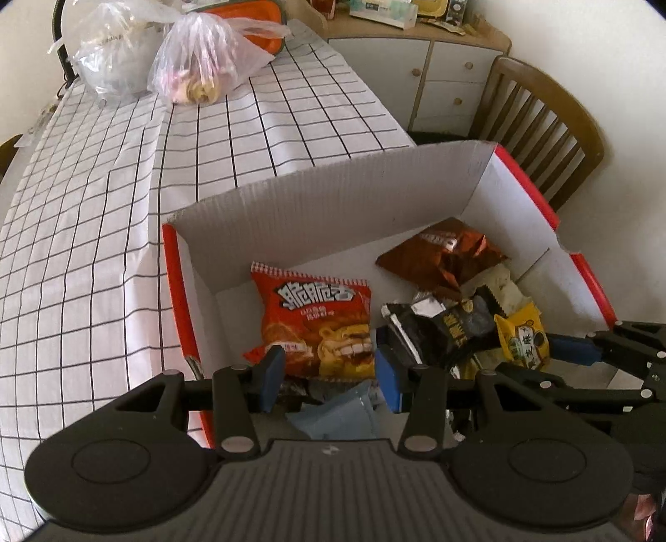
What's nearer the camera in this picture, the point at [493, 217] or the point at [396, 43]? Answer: point at [493, 217]
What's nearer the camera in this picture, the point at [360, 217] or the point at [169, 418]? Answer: point at [169, 418]
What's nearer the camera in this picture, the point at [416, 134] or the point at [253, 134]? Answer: point at [253, 134]
